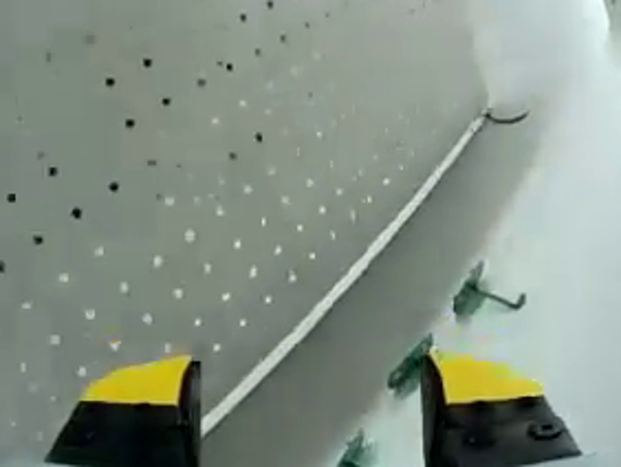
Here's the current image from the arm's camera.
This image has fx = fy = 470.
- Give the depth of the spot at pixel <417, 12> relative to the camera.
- about 411 millimeters
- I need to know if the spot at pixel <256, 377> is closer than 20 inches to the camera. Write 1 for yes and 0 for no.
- 1
